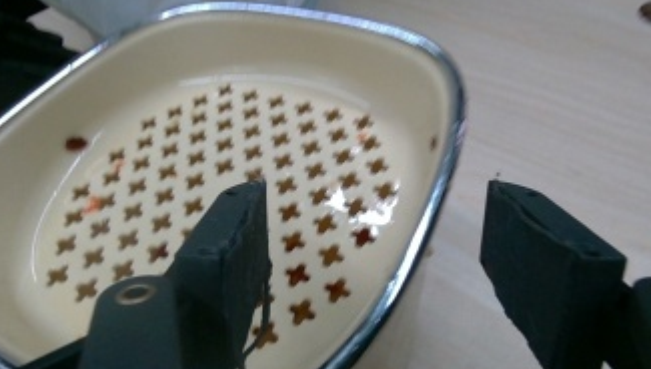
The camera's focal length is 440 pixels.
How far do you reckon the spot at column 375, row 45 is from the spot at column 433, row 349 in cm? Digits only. 14.2
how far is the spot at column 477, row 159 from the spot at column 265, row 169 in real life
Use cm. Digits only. 17.1
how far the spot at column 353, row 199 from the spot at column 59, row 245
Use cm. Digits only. 10.7
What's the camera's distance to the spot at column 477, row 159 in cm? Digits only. 27.9
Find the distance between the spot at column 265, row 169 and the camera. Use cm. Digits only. 15.8
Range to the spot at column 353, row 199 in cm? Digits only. 14.7
